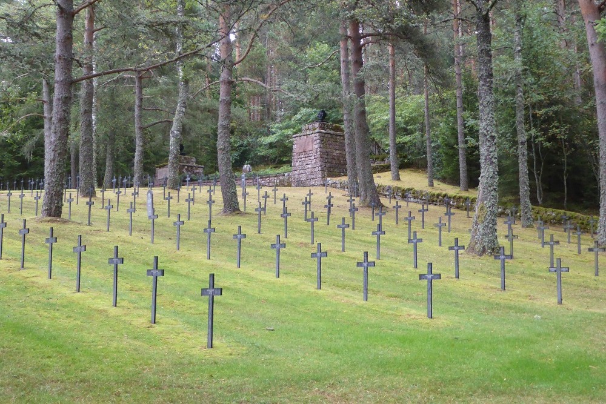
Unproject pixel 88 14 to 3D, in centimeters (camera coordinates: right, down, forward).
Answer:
(-696, -608, 1991)

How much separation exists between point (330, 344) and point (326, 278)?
376 centimetres

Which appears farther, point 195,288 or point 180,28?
point 180,28

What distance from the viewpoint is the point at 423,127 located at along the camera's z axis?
3375cm

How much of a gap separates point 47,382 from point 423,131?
1195 inches

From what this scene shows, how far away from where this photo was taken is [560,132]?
77.8ft

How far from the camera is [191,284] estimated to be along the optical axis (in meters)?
9.44

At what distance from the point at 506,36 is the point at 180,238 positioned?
1666 centimetres

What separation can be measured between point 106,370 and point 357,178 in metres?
20.3

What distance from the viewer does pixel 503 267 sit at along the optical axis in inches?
426

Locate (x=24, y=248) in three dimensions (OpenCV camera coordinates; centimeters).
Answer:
(-453, 75, 998)

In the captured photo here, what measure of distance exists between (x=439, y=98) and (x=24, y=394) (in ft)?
63.7

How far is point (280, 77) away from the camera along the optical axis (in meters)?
40.2

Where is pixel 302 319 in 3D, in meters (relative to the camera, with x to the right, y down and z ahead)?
(-0.01, 1.54, 8.01)

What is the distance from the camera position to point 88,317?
287 inches

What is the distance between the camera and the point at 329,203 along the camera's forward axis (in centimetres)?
1848

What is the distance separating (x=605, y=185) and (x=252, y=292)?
12.2m

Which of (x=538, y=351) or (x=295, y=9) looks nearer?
(x=538, y=351)

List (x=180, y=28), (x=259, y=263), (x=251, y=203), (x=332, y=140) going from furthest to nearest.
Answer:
(x=332, y=140) → (x=251, y=203) → (x=180, y=28) → (x=259, y=263)

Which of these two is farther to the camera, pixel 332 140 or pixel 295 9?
pixel 332 140

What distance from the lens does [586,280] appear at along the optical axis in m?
12.3

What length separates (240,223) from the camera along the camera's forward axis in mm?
16484

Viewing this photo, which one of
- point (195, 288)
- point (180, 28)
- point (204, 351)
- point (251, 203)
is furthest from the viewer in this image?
point (251, 203)
